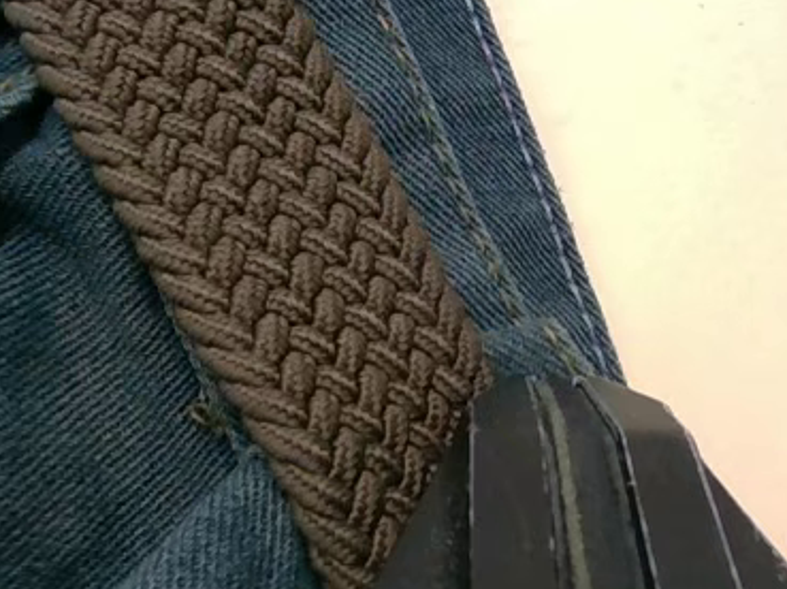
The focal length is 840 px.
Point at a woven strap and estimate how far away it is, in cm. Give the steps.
Pixel: (222, 129)
Opposite edges: (170, 312), (400, 185)
Span in pixels = sqrt((400 - 170)**2 + (312 - 185)**2) = 263 px
Real span ~ 2.9 cm
Distance = focal length * real span / span in pixels = 840 * 2.9 / 263 = 9.3 cm
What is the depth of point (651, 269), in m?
0.118
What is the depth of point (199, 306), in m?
0.086
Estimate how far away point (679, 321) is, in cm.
11.6
